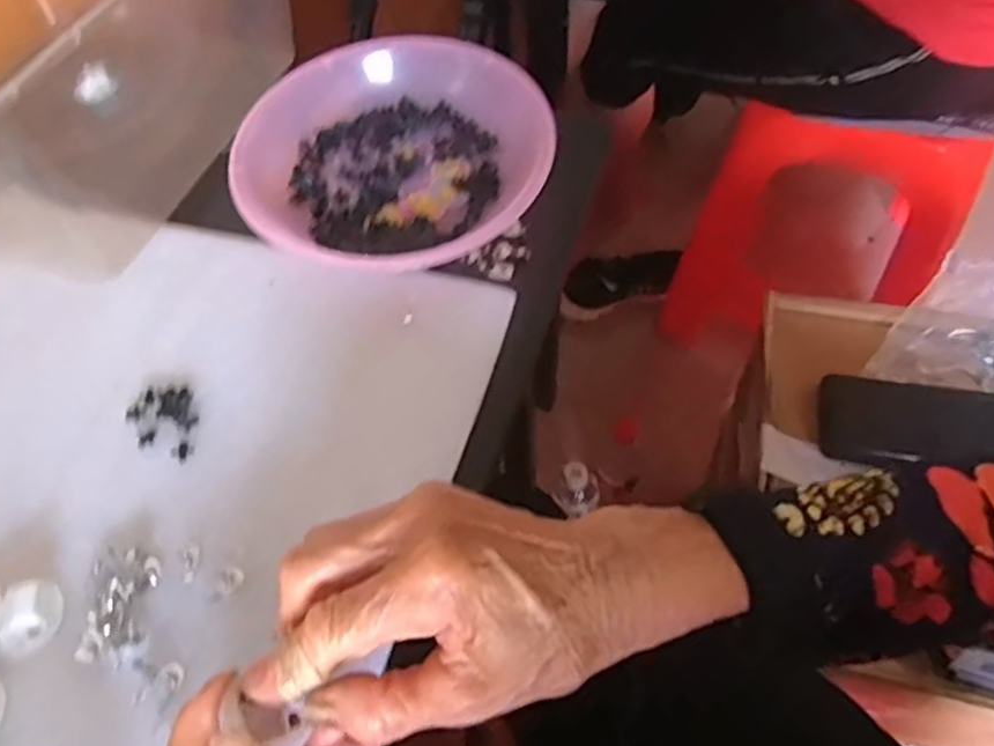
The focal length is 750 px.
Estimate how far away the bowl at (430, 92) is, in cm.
46.4
